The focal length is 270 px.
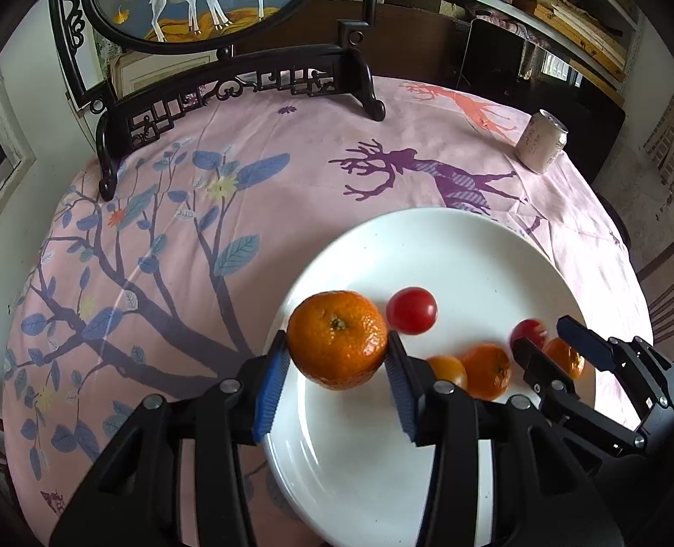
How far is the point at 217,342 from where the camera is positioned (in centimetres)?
16.5

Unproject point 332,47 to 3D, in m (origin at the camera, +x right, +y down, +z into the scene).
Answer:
(-0.005, -0.303, 0.263)

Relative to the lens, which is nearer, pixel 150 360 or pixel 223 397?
pixel 223 397

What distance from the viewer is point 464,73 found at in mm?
702

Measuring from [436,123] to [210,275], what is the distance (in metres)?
0.352

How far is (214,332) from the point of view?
168mm

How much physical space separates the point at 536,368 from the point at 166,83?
0.440m

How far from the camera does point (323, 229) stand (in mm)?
209

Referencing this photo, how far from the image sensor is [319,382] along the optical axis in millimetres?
103

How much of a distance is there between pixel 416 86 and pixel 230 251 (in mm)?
453

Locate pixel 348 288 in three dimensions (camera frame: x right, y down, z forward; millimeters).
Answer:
(7, 10, 173)

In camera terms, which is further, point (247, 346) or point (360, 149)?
point (360, 149)

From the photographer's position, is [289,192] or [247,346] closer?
[247,346]

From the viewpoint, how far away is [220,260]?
0.195 metres

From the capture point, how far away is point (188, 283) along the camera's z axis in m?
0.185

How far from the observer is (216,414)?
0.061 metres

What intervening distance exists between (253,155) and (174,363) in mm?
215

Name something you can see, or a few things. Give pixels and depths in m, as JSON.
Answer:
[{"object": "plate", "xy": [466, 253], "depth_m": 0.194}, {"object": "mandarin", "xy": [338, 340], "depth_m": 0.099}]
